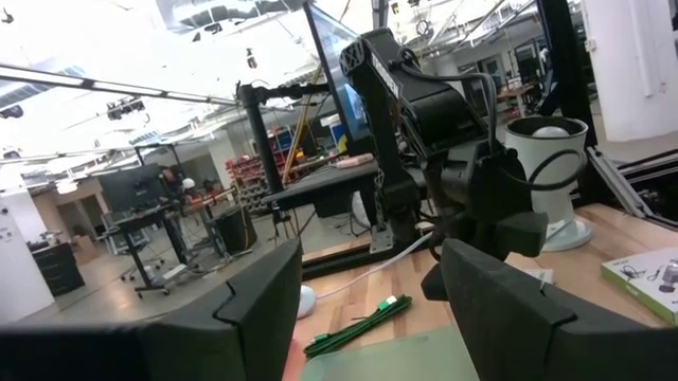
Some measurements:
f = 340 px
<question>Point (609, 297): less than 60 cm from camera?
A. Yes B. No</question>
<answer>A</answer>
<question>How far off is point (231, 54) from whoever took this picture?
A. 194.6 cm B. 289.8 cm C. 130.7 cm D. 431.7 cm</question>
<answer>D</answer>
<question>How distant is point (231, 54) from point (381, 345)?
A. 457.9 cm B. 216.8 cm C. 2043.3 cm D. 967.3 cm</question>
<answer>A</answer>
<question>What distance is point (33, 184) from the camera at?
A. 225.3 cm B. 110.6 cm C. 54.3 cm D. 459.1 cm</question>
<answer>D</answer>
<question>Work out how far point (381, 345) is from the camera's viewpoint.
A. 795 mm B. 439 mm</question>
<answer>B</answer>
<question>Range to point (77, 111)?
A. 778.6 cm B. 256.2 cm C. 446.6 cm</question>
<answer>C</answer>
